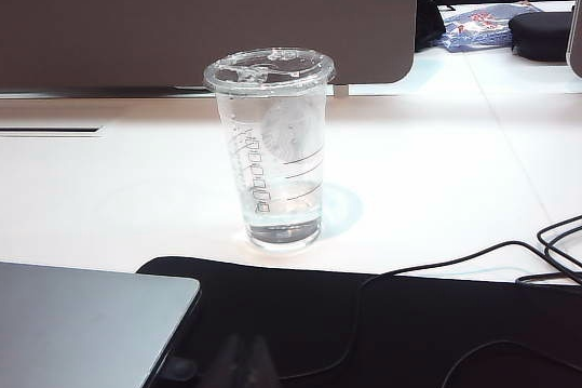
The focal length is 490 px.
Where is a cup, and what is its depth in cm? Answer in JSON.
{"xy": [270, 90], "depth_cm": 32.7}
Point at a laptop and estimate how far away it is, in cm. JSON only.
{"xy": [52, 347], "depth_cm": 29.1}
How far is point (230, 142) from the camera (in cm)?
37.0
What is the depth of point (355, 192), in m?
0.483
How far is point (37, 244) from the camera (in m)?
0.436
